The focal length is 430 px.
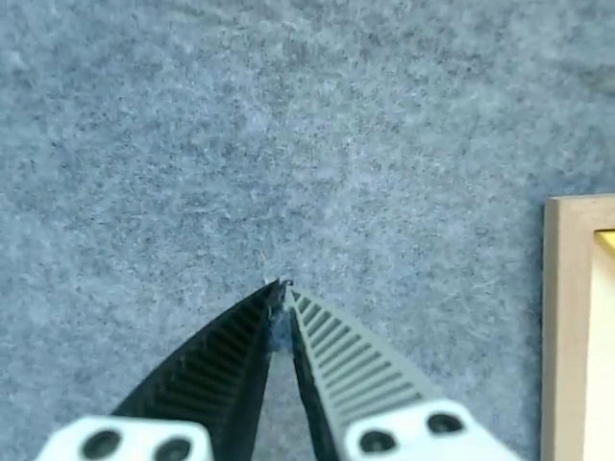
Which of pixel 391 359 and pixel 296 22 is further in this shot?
pixel 296 22

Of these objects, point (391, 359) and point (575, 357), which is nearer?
point (391, 359)

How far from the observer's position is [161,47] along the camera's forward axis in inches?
5.47

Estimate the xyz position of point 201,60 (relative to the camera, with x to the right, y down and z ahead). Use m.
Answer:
(-0.033, -0.055, 0.138)

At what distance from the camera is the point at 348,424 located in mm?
77

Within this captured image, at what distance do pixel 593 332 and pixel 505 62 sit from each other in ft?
0.294

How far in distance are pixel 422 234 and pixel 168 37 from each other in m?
0.103

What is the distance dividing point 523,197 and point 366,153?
0.167ft

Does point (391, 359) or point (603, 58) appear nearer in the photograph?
point (391, 359)

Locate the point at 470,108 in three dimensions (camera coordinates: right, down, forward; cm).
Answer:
(5.0, -3.8, 13.4)

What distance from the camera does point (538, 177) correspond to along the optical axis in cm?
13.6

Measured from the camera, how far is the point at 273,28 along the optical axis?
0.135 m

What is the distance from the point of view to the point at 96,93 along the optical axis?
0.143 m

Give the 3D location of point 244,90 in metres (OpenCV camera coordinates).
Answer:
(-0.020, -0.045, 0.139)

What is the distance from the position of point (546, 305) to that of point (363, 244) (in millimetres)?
61

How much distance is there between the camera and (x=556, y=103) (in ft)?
0.433

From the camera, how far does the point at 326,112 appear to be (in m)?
0.137

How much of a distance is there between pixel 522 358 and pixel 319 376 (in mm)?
88

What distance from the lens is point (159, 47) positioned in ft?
0.456

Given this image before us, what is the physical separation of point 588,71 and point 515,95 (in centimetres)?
2.2

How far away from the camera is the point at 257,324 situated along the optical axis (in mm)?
115
